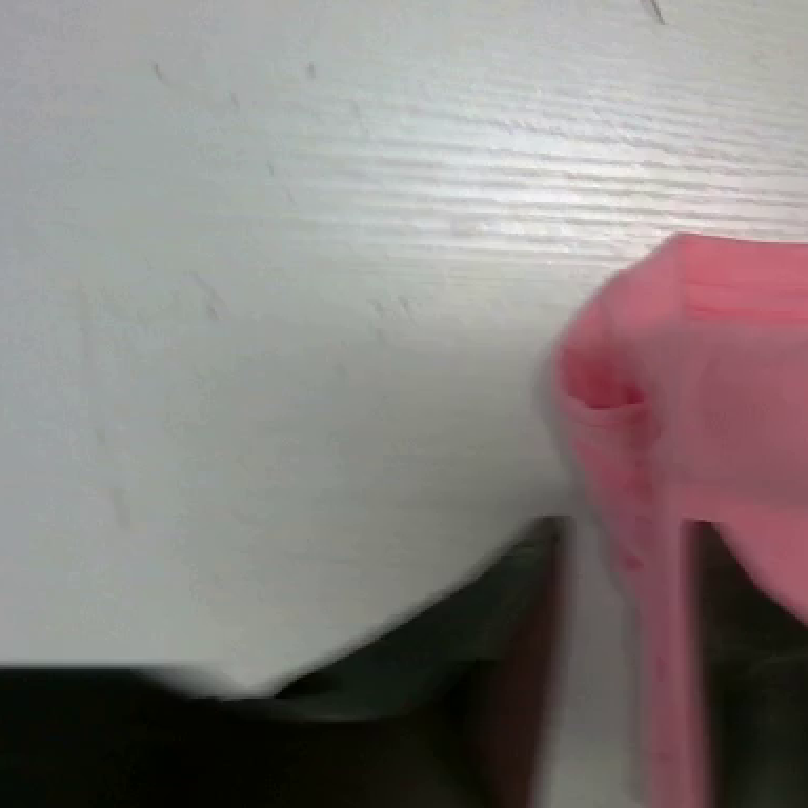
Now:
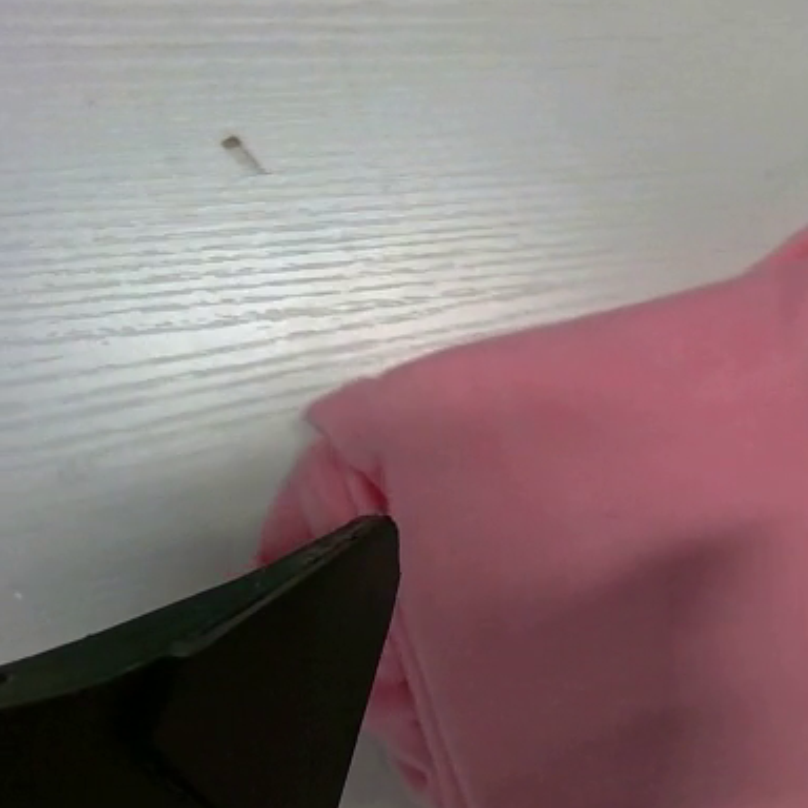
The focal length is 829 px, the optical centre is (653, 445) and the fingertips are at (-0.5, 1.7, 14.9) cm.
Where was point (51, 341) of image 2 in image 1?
[475, 121]
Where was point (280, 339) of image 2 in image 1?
[636, 164]
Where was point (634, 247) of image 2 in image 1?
out of view
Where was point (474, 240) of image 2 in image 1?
out of view
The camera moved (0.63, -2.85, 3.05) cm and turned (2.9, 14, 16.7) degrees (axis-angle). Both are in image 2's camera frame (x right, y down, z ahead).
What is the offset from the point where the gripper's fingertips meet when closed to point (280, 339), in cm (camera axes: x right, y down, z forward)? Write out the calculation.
Match in image 1: (636, 164)
Lens distortion: small
With the camera's turn undone = (636, 164) rotated by (-2.9, -14, -16.7) degrees = (355, 245)
Shift in y = 245 - 339 = -94 px
Pixels from centre = 245 - 445 = -200 px
Depth = (focal length × move down - pixels from centre × move ahead) / shift = (829 × (-2.85) - (-200) × 3.05) / (-94) = (-2362.65 - (-610)) / (-94) = -1752.65 / (-94) = 18.6 cm
Right of the camera = (x - centre x) × depth / focal length = (280 - 653) × 18.6 / 829 = -8.4 cm
Down from the camera = (y - centre y) × depth / focal length = (339 - 445) × 18.6 / 829 = -2.4 cm
From the fingertips = (right, down, depth) - fingertips = (-8.4, -2.4, 18.6) - (-0.5, 1.7, 14.9) = (-7.9, -4.1, 3.7) cm
If I closed now, would that point be between the fingertips? no
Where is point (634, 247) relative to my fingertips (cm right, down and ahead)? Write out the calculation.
Match in image 1: out of view, so can't triangulate
Depth ≈ 21.4 cm
Right of the camera = (x - centre x) × depth / focal length = (634 - 653) × 21.4 / 829 = -0.5 cm
Down from the camera = (y - centre y) × depth / focal length = (247 - 445) × 21.4 / 829 = -5.1 cm
From the fingertips = (right, down, depth) - fingertips = (-0.5, -5.1, 21.4) - (-0.5, 1.7, 14.9) = (0.0, -6.8, 6.5) cm
If I closed now, would that point be between the fingertips? no
